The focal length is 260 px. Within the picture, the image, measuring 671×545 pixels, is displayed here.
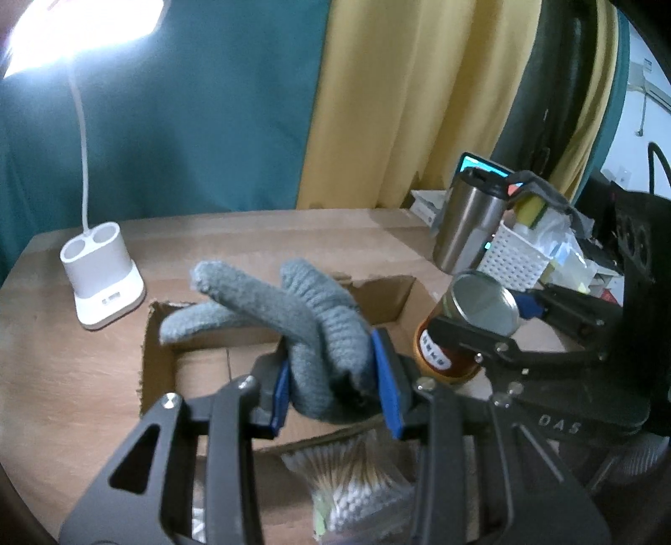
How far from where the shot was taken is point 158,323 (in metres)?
0.17

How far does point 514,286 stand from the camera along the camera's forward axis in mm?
319

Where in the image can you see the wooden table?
[62,398]

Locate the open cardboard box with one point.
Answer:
(159, 335)

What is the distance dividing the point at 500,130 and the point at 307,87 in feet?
1.38

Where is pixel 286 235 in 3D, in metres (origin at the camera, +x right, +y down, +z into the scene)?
(-0.075, -0.056, 0.392)

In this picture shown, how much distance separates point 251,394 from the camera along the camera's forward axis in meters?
0.07

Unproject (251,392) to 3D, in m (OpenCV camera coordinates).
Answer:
(-0.026, 0.037, 0.069)

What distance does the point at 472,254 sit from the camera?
1.163ft

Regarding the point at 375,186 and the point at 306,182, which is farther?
the point at 375,186

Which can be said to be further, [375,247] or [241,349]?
[375,247]

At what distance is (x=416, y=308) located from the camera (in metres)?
0.25

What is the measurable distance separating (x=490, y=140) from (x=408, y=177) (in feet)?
0.72

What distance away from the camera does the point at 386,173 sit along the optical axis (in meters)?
0.46

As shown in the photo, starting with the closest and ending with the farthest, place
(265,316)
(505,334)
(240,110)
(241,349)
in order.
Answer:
(265,316), (505,334), (241,349), (240,110)

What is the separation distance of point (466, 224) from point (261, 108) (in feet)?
1.11

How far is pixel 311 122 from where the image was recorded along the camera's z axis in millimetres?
347

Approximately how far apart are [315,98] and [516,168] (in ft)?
3.05

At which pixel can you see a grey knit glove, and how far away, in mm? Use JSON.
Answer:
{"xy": [302, 318], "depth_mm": 95}

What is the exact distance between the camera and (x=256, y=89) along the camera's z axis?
0.919 feet
